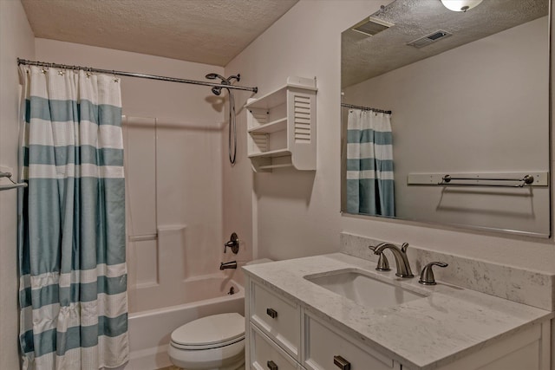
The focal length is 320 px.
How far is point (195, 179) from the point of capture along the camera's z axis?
10.1ft

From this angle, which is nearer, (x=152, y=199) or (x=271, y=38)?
(x=271, y=38)

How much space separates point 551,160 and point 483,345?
56 cm

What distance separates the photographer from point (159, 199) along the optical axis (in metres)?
2.91

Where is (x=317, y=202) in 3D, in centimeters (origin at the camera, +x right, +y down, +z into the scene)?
(23, 10, 181)

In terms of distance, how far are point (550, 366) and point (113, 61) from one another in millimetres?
3255

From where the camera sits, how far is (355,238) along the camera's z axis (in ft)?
4.99

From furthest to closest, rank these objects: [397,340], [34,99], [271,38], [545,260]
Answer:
[271,38]
[34,99]
[545,260]
[397,340]

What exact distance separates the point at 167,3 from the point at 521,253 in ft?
7.21

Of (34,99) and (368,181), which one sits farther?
(34,99)

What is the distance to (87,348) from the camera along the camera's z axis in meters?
1.91

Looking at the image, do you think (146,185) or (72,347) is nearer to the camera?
(72,347)

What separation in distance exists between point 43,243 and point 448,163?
83.4 inches

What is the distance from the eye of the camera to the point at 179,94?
300 cm

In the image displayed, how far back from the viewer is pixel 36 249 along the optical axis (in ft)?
5.90

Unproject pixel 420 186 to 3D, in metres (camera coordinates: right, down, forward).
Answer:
(0.57, 0.01, 1.28)

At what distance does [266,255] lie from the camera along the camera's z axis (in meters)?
2.36

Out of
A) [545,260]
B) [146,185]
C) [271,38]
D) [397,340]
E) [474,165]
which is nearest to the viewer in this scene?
[397,340]

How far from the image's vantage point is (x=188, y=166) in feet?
10.0

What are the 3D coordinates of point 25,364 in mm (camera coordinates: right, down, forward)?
(-1421, 1012, 1798)

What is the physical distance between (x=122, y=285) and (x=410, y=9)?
7.10 feet

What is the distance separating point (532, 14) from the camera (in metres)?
0.96

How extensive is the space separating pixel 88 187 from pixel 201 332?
111cm
